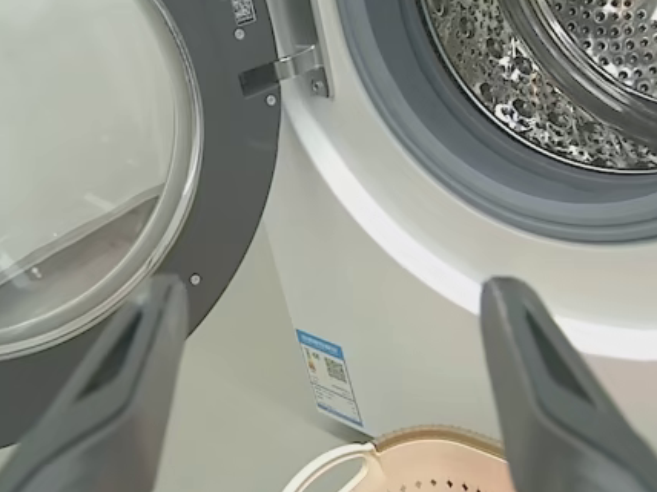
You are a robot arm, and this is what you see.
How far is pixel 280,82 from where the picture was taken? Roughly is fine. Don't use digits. sixty centimetres
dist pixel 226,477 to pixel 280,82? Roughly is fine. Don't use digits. forty-seven centimetres
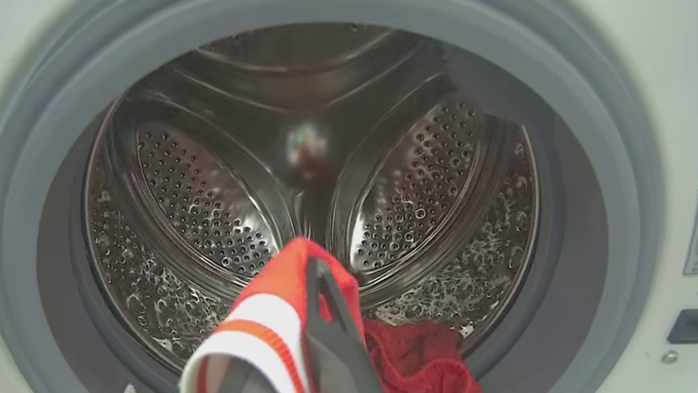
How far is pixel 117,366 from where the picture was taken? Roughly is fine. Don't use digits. twenty-four centimetres
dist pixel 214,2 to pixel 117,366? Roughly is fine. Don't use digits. twenty-three centimetres
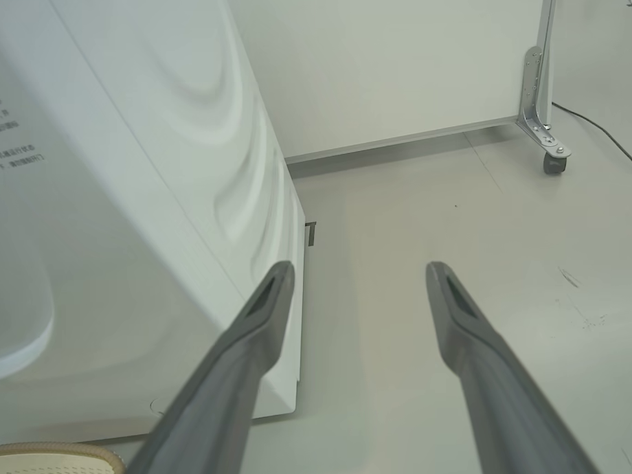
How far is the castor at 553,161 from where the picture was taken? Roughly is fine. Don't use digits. seventy-three centimetres
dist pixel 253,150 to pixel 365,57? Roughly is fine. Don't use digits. forty centimetres
